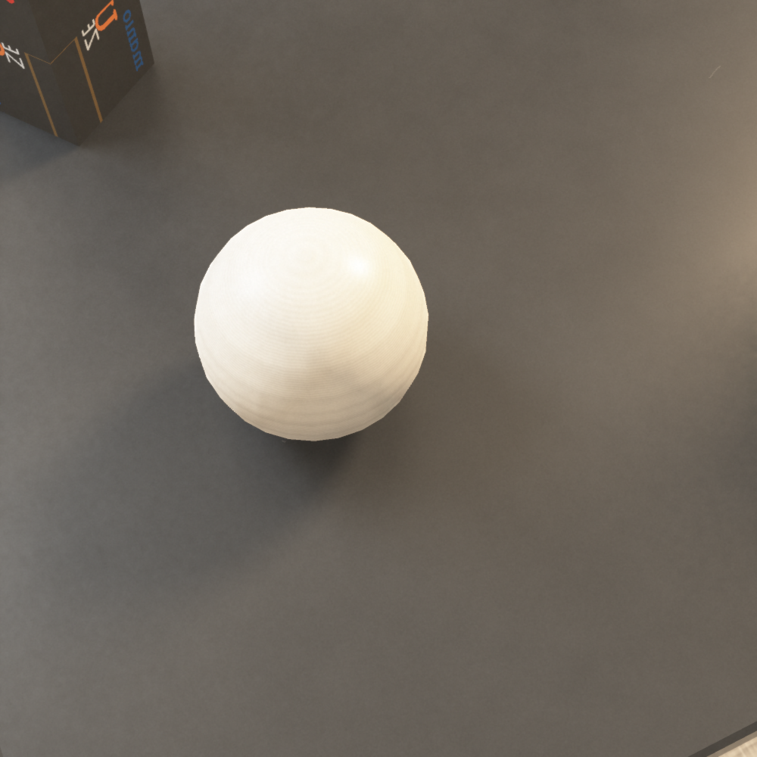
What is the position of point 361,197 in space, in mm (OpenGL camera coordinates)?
(-6, 63, -380)

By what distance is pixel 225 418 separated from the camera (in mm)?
337

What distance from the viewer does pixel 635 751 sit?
0.287 meters

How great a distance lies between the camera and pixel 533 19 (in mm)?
424

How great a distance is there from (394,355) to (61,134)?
17.3cm

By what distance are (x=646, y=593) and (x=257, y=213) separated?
18.0 centimetres

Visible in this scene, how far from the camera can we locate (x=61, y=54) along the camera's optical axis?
0.360 meters

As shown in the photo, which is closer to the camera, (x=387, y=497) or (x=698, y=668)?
(x=698, y=668)

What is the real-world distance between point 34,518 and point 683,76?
0.917 feet

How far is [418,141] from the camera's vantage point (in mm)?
393

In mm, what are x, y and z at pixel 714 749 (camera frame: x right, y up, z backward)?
(89, -98, -289)

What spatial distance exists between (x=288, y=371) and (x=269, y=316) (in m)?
0.015

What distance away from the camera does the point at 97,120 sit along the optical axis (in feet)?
1.293

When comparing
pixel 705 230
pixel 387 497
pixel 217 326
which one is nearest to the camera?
pixel 217 326

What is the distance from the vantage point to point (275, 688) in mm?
295

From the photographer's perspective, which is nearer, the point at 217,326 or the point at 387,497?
the point at 217,326

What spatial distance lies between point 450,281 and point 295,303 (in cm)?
9.4

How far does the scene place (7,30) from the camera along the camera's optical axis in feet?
1.161

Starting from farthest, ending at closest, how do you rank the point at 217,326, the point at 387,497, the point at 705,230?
the point at 705,230
the point at 387,497
the point at 217,326

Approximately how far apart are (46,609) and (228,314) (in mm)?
99

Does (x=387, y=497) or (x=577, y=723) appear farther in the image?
(x=387, y=497)

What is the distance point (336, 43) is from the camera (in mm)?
418

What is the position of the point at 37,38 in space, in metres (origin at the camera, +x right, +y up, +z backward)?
(-0.109, 0.108, -0.349)
